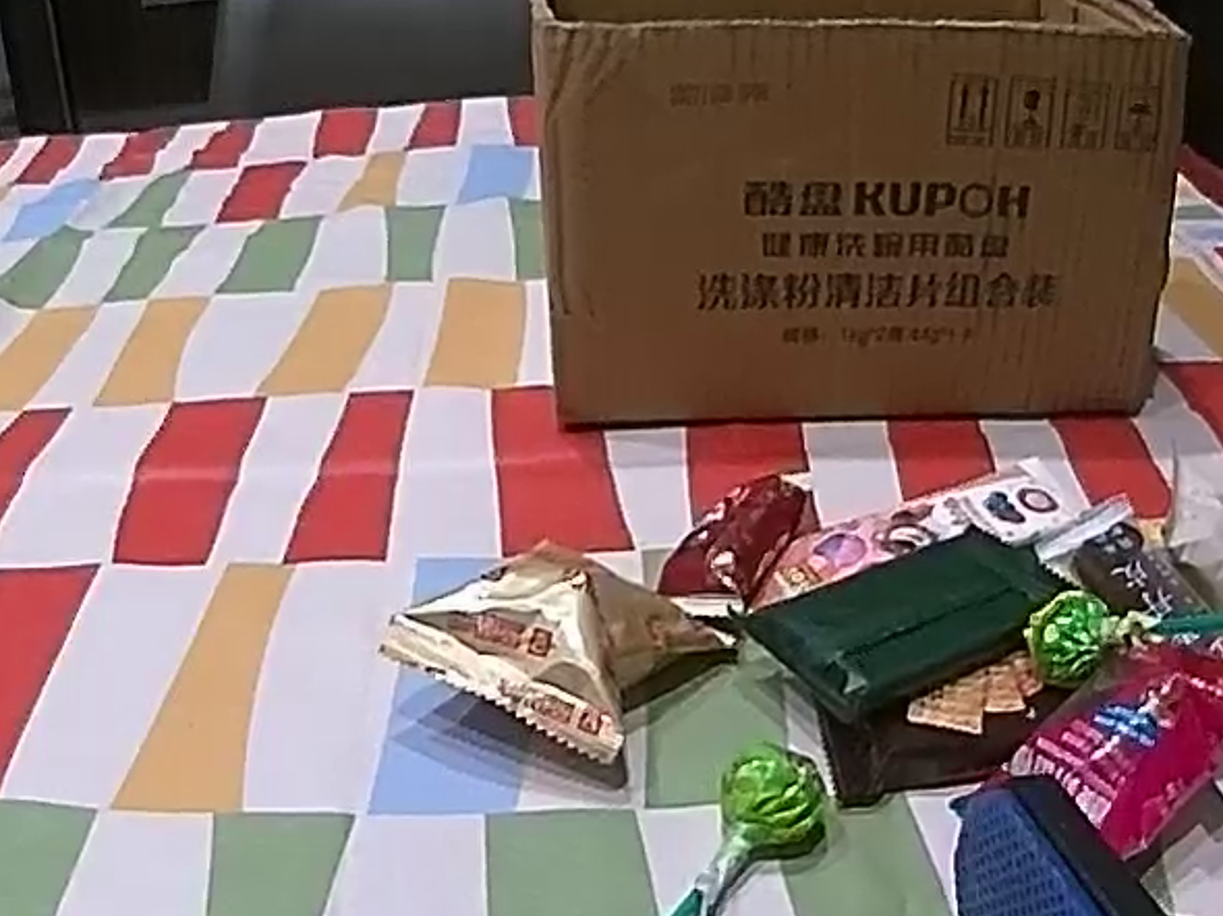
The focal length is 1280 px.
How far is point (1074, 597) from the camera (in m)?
0.30
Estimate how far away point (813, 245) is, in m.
0.42
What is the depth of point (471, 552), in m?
0.41
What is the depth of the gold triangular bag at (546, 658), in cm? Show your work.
Physical span ≈ 4.6 cm
Endpoints: (512, 720), (599, 564)
Apparent span = sqrt((599 - 512)^2 + (720 - 564)^2) = 179 px
Depth = focal length * physical span / apparent span = 1280 * 4.6 / 179 = 32.9 cm
